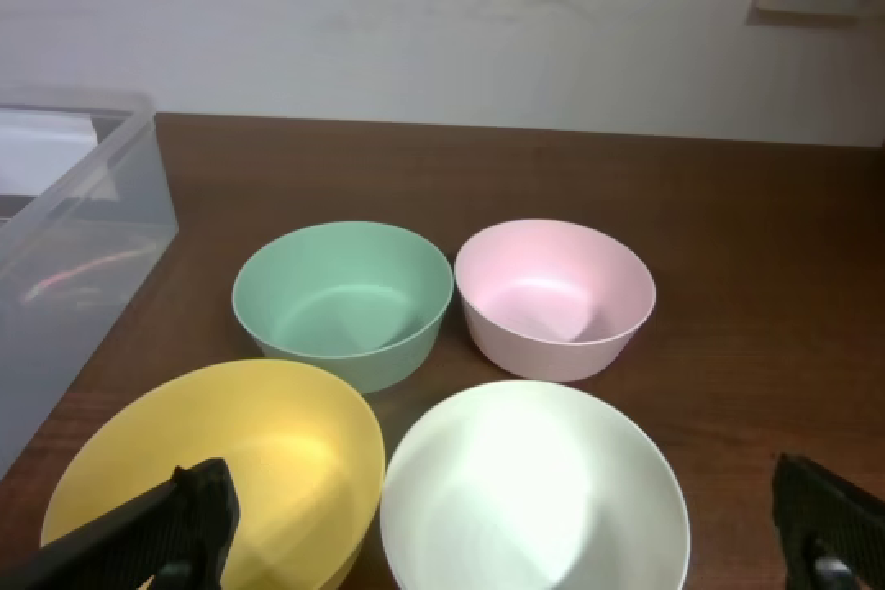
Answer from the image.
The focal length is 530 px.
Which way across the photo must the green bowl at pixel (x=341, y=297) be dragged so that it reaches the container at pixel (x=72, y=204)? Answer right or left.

left

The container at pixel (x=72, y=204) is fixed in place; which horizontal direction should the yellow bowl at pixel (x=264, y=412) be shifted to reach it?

left

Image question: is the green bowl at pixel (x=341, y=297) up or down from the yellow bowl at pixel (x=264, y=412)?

up

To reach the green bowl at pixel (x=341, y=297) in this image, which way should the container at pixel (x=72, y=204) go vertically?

down

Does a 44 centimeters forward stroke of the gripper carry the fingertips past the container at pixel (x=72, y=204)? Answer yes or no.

Yes

